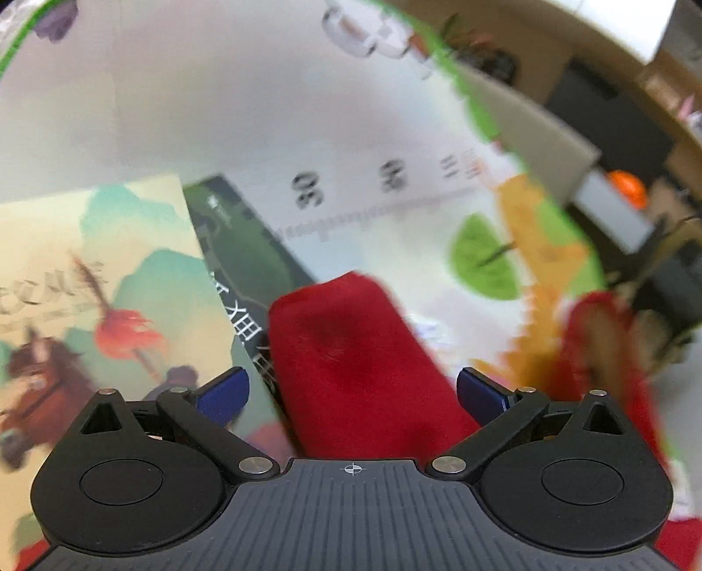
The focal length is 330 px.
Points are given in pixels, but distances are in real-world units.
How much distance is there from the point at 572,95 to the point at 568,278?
129.0 centimetres

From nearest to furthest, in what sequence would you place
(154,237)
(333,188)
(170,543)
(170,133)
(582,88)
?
(170,543) → (154,237) → (170,133) → (333,188) → (582,88)

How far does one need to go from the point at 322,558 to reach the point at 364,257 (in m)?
0.260

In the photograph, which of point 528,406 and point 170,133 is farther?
point 170,133

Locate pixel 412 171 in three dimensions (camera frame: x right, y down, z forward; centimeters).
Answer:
(6.5, -12.7, 33.0)

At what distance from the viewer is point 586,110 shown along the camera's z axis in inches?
43.37

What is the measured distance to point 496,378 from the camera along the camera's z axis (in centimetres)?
25.3

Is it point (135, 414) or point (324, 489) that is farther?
point (135, 414)

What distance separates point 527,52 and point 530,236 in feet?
4.976

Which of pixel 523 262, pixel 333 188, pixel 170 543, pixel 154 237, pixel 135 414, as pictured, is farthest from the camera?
pixel 523 262

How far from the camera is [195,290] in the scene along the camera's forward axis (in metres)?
0.166

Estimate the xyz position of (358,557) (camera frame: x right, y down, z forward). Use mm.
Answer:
(1, 40, 37)

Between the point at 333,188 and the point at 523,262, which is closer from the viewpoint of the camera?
the point at 333,188

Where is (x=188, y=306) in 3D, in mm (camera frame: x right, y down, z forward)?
(-86, 8, 159)

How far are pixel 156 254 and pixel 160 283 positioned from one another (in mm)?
19

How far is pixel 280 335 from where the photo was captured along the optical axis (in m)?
0.173

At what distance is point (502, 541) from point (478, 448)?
0.095ft

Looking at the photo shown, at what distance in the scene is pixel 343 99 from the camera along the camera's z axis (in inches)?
10.60

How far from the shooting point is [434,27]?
1.448 meters

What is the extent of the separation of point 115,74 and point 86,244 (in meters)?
0.136

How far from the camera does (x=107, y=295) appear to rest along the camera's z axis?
0.433 ft

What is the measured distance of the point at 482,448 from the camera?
0.214 feet

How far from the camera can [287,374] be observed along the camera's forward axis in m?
0.162
